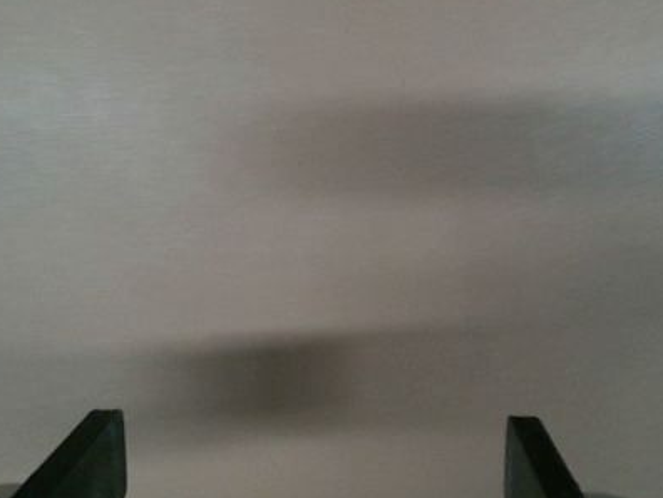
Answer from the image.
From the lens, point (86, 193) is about 20.6 cm away.
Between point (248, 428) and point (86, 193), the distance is 9.3 cm.
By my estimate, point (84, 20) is 19.7 cm from the camera.
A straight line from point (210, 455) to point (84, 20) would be 14.5 cm long.
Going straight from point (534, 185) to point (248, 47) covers 10.3 cm.
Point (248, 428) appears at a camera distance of 22.2 cm.
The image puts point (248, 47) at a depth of 20.0 cm.
